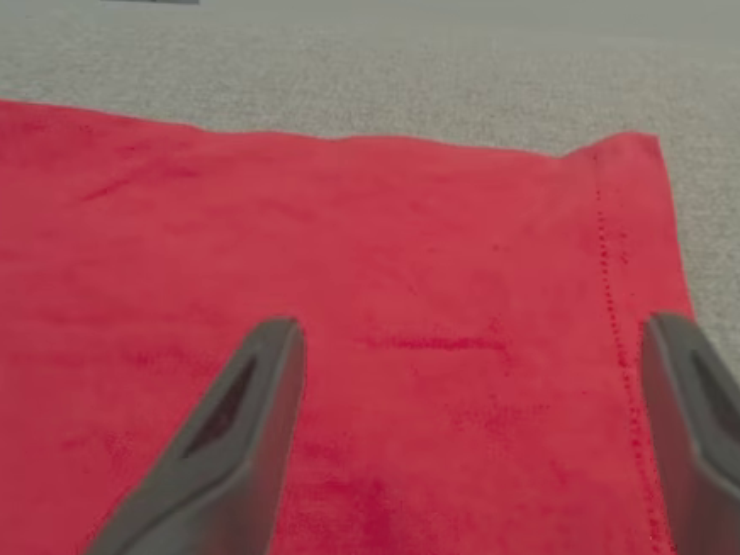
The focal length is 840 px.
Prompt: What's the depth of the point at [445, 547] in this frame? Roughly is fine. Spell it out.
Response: twelve centimetres

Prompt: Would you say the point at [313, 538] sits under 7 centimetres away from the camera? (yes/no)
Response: no

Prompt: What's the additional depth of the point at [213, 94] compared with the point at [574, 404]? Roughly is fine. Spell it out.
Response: eleven centimetres

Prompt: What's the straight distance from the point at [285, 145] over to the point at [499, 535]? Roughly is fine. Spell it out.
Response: twelve centimetres

